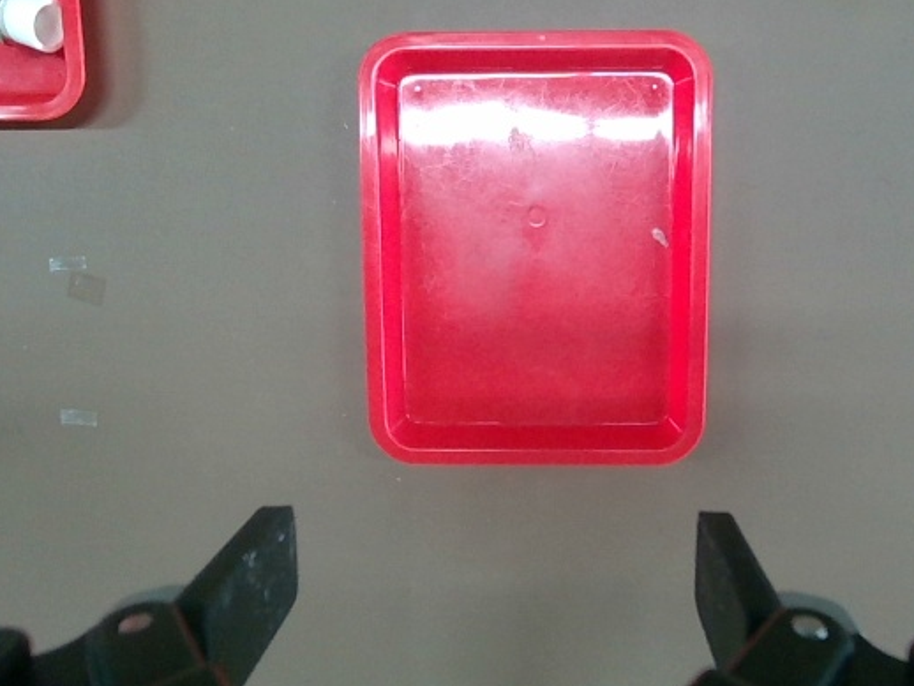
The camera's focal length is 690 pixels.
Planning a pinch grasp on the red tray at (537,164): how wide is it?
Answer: ~0.261 m
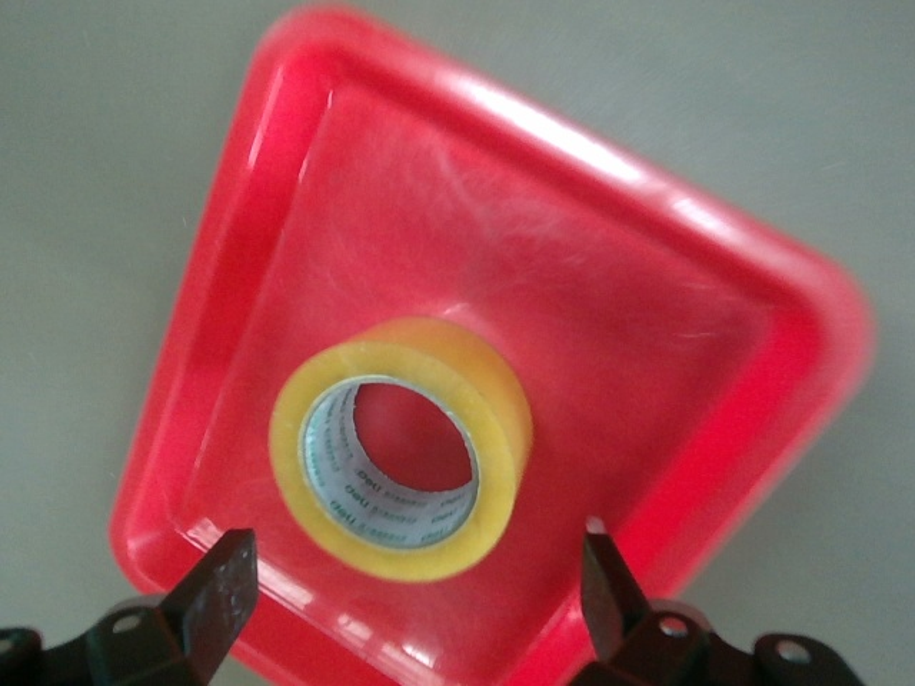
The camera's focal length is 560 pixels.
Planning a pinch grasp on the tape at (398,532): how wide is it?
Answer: ~0.120 m
